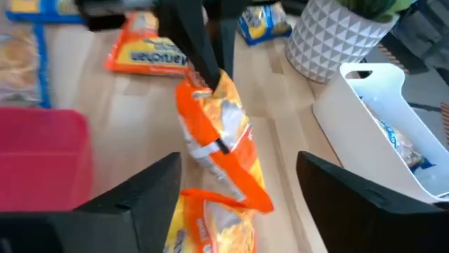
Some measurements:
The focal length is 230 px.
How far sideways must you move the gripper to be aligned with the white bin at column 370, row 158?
0.172 m right
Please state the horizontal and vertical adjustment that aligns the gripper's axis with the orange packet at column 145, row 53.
0.115 m left, 0.038 m up
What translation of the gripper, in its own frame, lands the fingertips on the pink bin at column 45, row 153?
0.187 m left, 0.050 m down, 0.104 m forward
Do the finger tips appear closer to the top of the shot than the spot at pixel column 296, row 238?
yes
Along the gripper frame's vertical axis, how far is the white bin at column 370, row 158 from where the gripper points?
0.082 m down
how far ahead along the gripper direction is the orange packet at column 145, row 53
0.222 m
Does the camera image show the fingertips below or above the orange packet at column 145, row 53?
below
